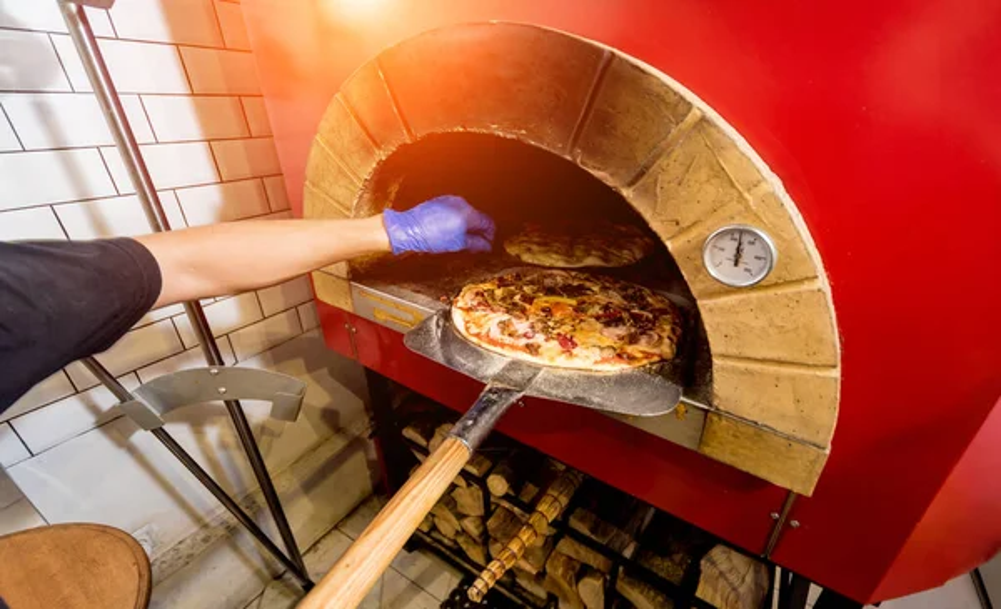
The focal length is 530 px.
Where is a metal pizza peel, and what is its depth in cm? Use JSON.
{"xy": [544, 377], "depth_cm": 67.7}
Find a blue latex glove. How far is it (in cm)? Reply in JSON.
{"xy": [439, 227], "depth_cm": 80.3}
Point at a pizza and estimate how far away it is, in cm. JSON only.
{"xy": [568, 319], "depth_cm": 83.1}
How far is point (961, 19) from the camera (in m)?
0.425
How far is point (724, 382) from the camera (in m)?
0.584
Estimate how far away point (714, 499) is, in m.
0.673
